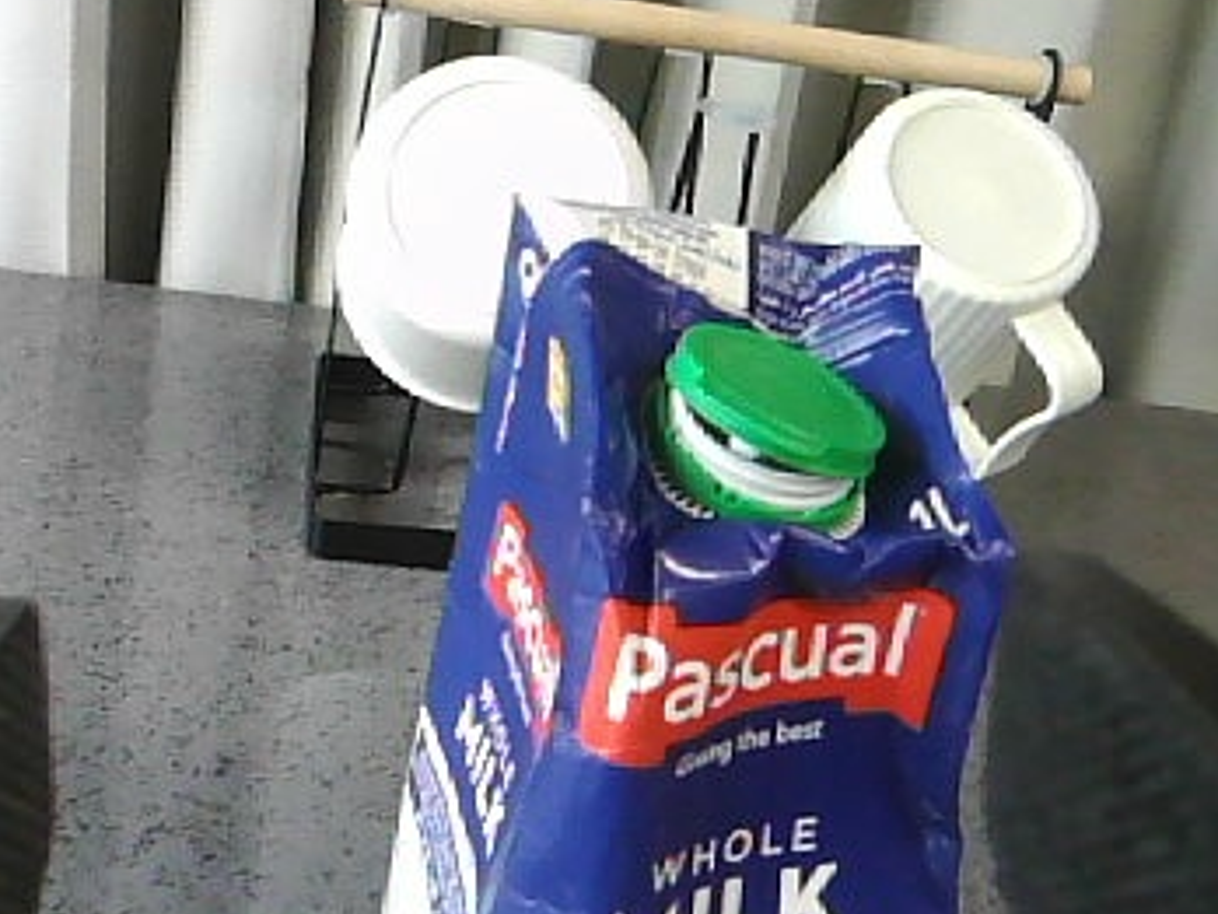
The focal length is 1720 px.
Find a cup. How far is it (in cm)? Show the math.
Position in the image: (960, 176)
Edge pixels: (877, 121), (1092, 398)
Span in pixels = √((1092 - 877)² + (398 - 121)²) = 351 px
Physical span ≈ 9.9 cm
Depth = focal length · physical span / span in pixels = 1720 · 9.9 / 351 = 48.5 cm
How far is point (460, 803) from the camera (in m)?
0.262
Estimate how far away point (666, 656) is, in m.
0.206
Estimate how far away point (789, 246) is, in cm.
26.8
